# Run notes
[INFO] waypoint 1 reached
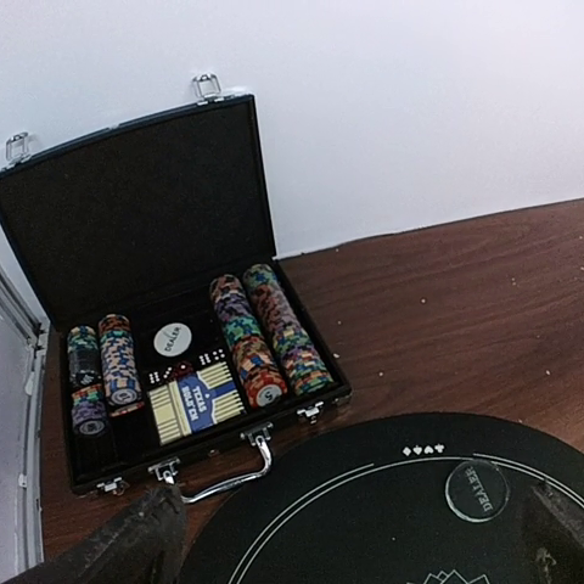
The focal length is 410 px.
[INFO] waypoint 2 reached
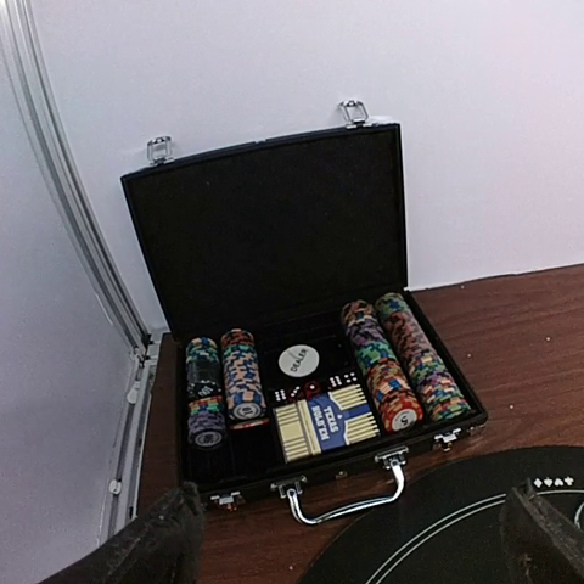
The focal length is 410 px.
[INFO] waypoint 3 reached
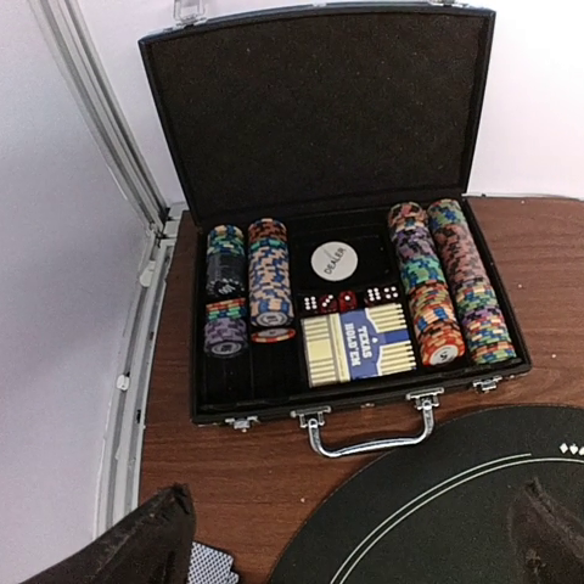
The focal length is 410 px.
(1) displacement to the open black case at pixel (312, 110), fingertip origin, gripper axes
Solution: left 3.8 cm; up 10.2 cm; forward 31.3 cm
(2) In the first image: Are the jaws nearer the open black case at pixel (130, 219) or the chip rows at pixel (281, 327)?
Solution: the chip rows
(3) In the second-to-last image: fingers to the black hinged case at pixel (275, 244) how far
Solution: 37.8 cm
